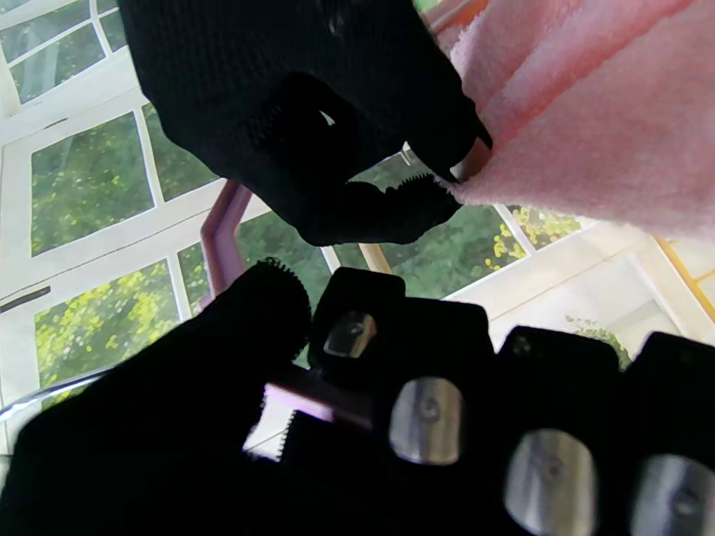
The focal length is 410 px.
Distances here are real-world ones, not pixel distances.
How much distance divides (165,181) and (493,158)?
56.4 cm

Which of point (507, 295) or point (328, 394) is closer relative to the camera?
point (328, 394)

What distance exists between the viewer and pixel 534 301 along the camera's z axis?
45.4 centimetres

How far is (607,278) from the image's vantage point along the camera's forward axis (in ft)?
1.500

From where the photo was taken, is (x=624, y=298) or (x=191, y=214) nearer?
(x=624, y=298)

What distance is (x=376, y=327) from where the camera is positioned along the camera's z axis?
80 millimetres

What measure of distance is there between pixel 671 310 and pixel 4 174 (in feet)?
3.064

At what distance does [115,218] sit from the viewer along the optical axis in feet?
1.921

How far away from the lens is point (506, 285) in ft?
1.518

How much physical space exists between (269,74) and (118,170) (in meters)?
0.611

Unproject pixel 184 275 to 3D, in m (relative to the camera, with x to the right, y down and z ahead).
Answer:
(-0.213, 0.010, 0.527)

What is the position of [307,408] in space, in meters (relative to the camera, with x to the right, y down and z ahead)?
(-0.009, 0.026, 0.076)

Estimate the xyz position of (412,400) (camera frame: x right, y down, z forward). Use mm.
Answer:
(9, 21, 62)

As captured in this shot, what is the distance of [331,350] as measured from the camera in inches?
3.07

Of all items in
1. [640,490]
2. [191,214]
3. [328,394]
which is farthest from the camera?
[191,214]

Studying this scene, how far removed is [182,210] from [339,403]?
56.0 centimetres

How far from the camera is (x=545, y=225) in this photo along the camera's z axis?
48.7 cm

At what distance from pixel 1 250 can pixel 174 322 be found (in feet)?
0.967

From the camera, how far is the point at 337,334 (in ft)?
0.262

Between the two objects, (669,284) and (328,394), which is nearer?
(328,394)

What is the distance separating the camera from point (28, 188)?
25.00 inches

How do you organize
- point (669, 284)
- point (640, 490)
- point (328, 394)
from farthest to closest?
point (669, 284), point (328, 394), point (640, 490)

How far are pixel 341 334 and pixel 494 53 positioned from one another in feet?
0.382
